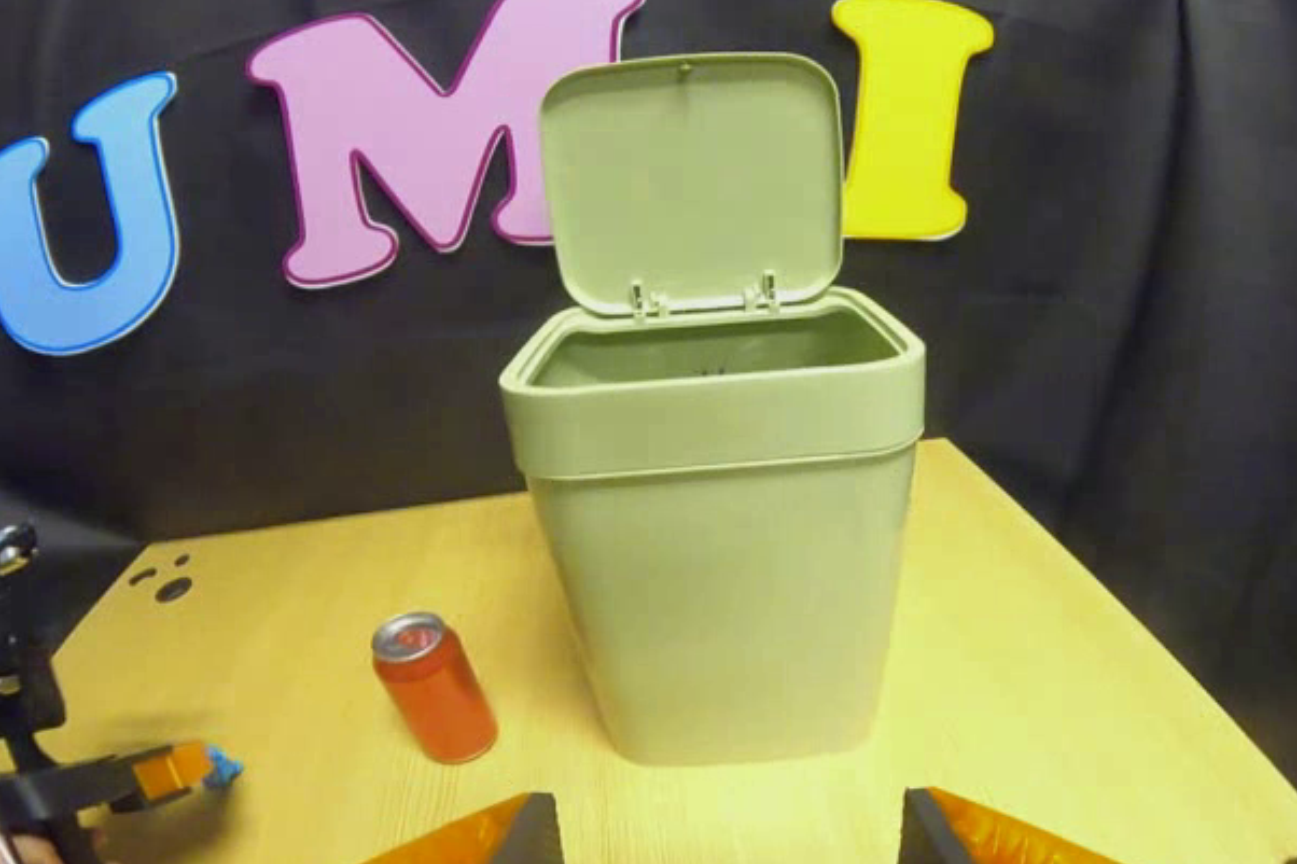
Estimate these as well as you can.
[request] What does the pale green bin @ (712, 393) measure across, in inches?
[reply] About 7.3 in
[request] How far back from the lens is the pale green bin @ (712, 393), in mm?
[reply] About 277 mm
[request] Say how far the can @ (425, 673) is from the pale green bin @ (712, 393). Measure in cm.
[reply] About 26.4 cm
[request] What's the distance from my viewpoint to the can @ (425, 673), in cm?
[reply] About 38.6 cm
